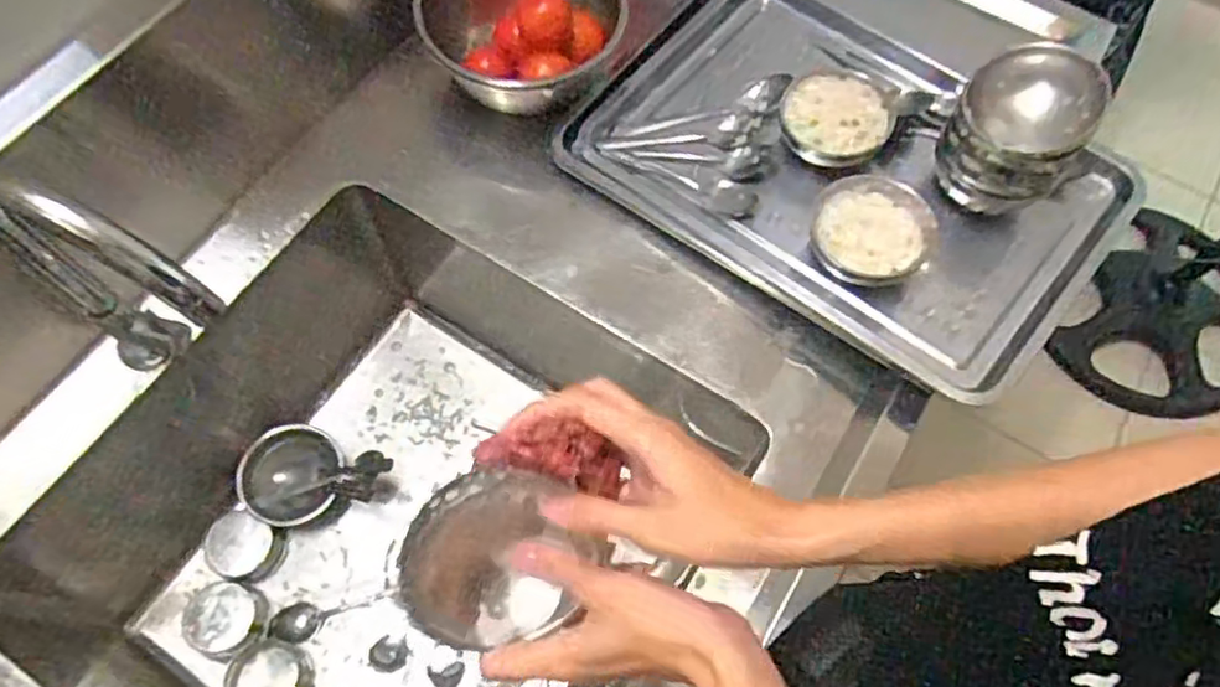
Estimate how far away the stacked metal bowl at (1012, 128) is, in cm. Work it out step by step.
Endpoints: (1060, 44), (978, 213)
True size: about 17.2 cm
Apparent size = sqrt((1060 - 978)^2 + (213 - 44)^2) = 188 px
Focal length: about 790 px
Depth = focal length * true size / apparent size = 790 * 17.2 / 188 = 72.3 cm
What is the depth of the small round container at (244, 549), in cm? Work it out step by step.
Endpoints: (207, 531), (275, 569)
True size: about 8.9 cm
Apparent size = sqrt((275 - 207)^2 + (569 - 531)^2) = 78 px
Depth = focal length * true size / apparent size = 790 * 8.9 / 78 = 90.1 cm
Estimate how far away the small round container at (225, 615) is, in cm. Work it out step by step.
Endpoints: (181, 620), (266, 620)
True size: about 9.3 cm
Apparent size = 266 - 181 = 85 px
Depth = focal length * true size / apparent size = 790 * 9.3 / 85 = 86.4 cm
